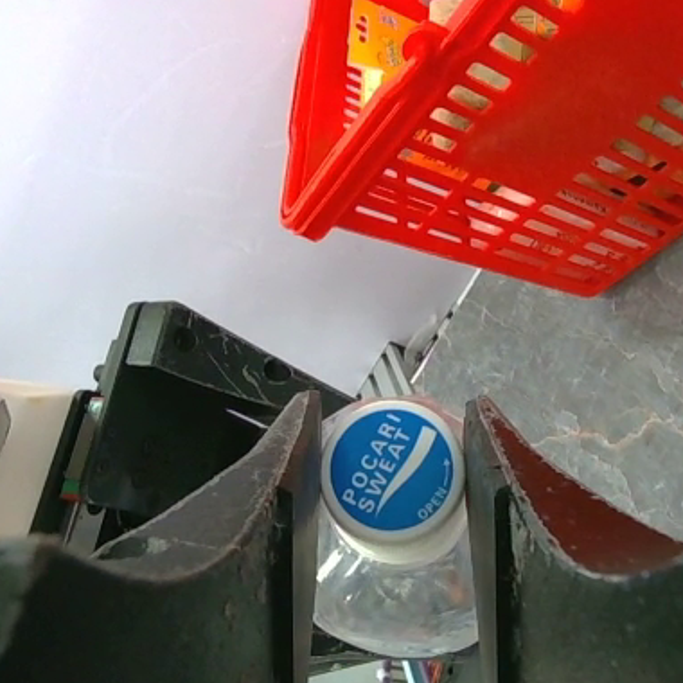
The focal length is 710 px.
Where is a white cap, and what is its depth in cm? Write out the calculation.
Location: (394, 459)
Edges: (393, 399), (393, 563)
Span in the image = 563 - 399 = 164 px
Physical span: about 3.2 cm
Depth = focal length * physical span / span in the image = 710 * 3.2 / 164 = 13.9 cm
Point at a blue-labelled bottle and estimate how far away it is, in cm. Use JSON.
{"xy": [378, 550], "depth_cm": 13.6}
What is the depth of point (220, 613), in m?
0.062
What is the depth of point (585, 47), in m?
0.335
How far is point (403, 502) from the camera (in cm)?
13.4
